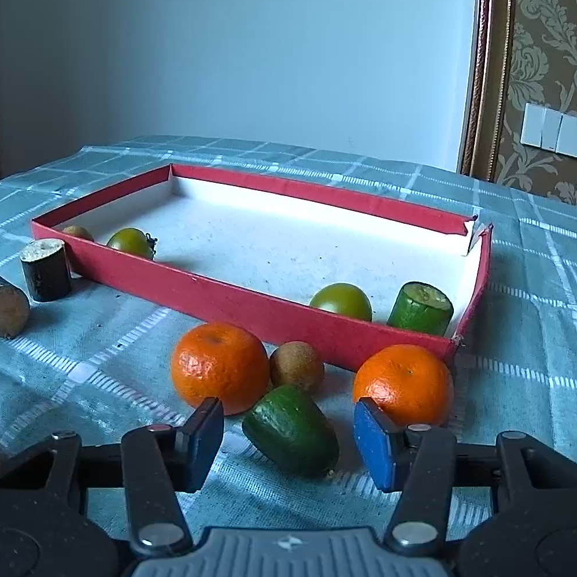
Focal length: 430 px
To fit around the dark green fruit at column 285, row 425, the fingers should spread 1.1 inches.
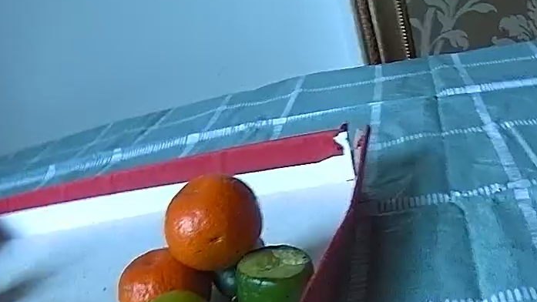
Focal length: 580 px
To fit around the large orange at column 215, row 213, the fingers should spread 1.7 inches.
